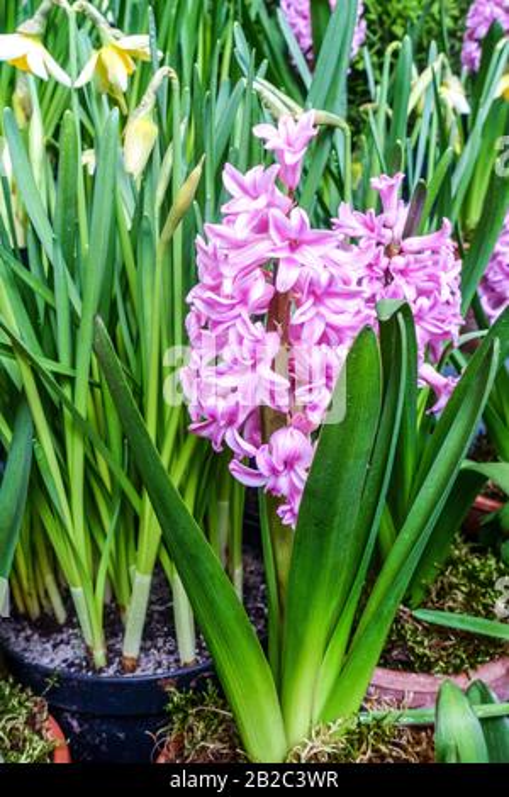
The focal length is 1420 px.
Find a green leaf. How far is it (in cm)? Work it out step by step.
Pixel: (204, 584)
Edges: (95, 323), (279, 760)
Size in pixels = √((279 - 95)² + (760 - 323)²) = 474 px
Actual size ≈ 20.0 cm
Distance = focal length × actual size / size in pixels = 1420 × 20.0 / 474 = 59.9 cm
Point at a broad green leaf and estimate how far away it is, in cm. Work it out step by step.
Pixel: (375, 482)
Edges: (318, 719), (406, 309)
Size in pixels = √((406 - 318)² + (719 - 309)²) = 419 px
Actual size ≈ 17.5 cm
Distance = focal length × actual size / size in pixels = 1420 × 17.5 / 419 = 59.3 cm
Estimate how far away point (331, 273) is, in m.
0.556
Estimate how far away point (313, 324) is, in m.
0.562
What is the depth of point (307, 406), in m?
0.573
